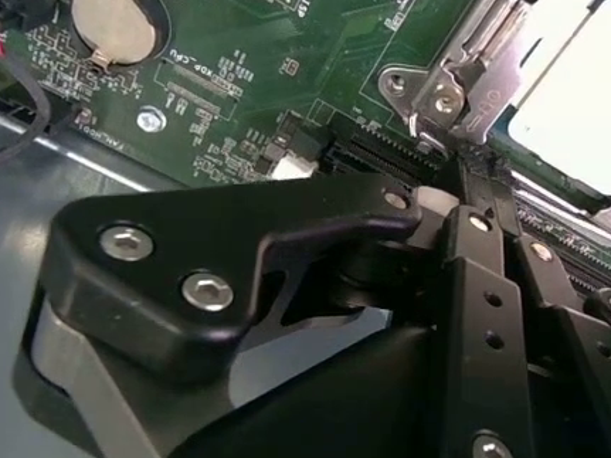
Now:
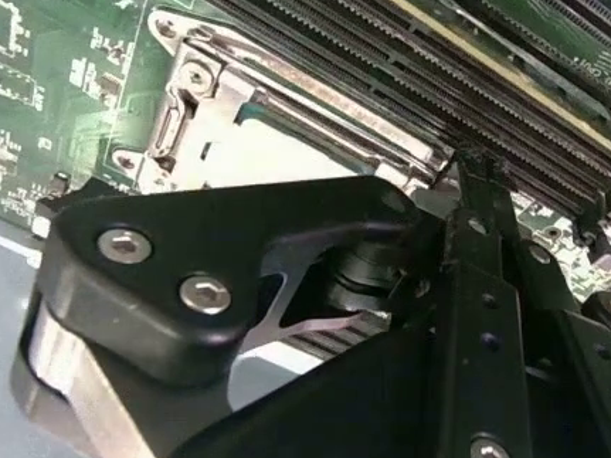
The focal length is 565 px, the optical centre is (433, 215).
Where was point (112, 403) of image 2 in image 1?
on the gripper
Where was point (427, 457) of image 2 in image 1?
on the gripper
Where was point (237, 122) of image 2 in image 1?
[592, 5]
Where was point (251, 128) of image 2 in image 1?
[608, 12]
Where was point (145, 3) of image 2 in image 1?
out of view
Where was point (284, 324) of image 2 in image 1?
on the gripper
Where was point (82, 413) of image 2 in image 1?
on the gripper
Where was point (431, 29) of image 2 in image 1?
out of view
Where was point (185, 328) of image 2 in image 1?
on the gripper
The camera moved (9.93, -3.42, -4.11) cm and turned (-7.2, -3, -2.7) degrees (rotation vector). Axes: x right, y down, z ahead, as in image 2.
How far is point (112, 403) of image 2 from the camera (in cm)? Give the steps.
In image 1: it moves with the camera, so can't triangulate
Depth ≈ 6.5 cm
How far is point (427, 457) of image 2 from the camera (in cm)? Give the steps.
In image 1: it moves with the camera, so can't triangulate
Depth ≈ 6.2 cm
